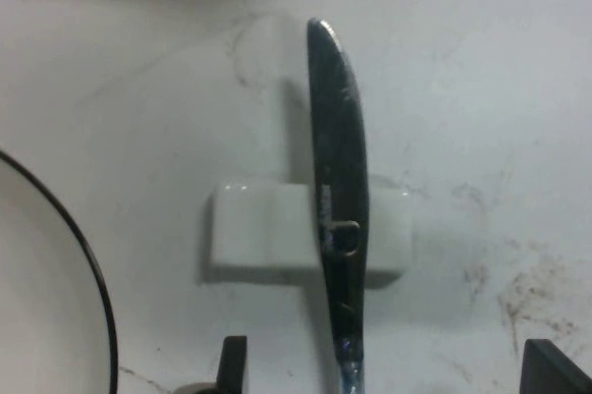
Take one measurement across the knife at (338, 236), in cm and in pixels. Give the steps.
Physical size ~ 1.7 cm
Endpoints: (318, 238), (368, 235)
Apparent size = sqrt((368 - 318)**2 + (238 - 235)**2) = 50 px
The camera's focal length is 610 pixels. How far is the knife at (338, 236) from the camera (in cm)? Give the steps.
Distance from the camera = focal length * physical size / apparent size = 610 * 1.7 / 50 = 20.7 cm
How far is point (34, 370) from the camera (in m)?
0.220
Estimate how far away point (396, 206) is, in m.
0.218
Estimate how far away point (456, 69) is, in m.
0.238
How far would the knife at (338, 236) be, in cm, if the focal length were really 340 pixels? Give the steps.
Distance from the camera = focal length * physical size / apparent size = 340 * 1.7 / 50 = 11.6 cm
